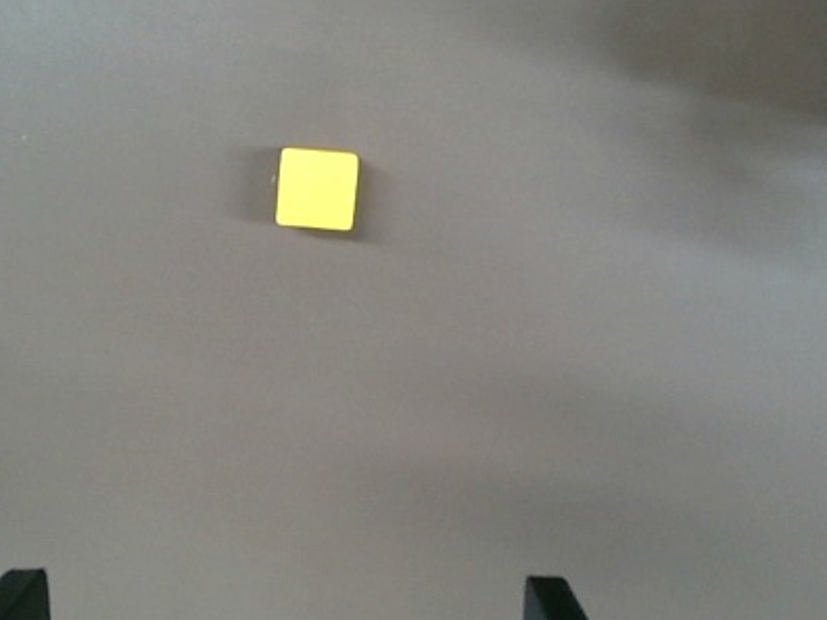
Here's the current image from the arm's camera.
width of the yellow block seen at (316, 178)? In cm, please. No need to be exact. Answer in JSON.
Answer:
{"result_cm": 5}
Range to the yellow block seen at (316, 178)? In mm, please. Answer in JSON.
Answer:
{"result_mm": 522}
